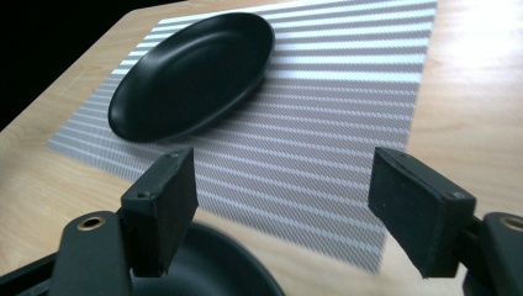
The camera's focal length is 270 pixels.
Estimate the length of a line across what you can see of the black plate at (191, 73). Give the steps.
Physical size ≈ 20.7 cm
Opposite edges: (112, 130), (269, 26)
Size in pixels = √((269 − 112)² + (130 − 26)²) = 188 px
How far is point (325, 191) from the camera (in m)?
0.192
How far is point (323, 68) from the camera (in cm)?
26.4
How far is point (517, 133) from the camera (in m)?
0.167
